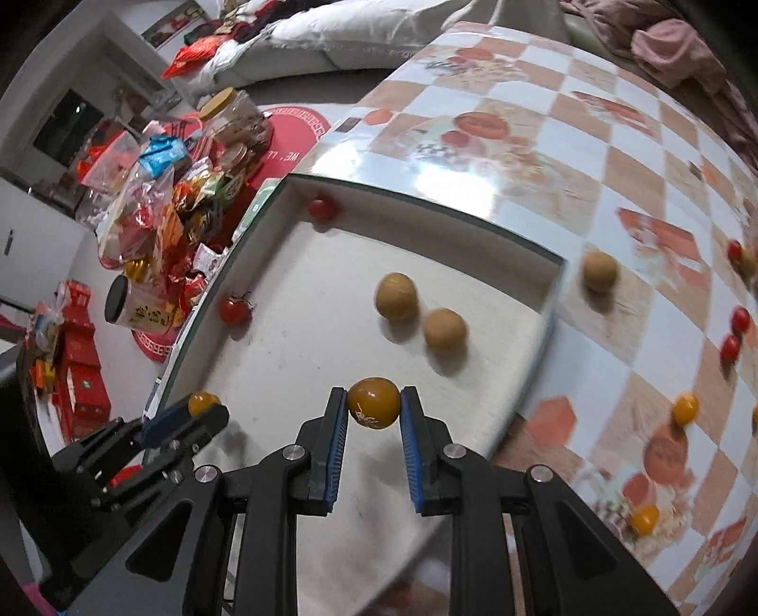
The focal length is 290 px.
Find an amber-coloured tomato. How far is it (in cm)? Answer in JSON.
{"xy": [372, 398], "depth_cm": 11.0}
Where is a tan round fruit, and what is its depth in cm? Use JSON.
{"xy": [396, 300], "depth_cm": 16.1}
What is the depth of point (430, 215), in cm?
16.9
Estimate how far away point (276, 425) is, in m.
0.185
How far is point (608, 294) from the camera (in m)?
0.144
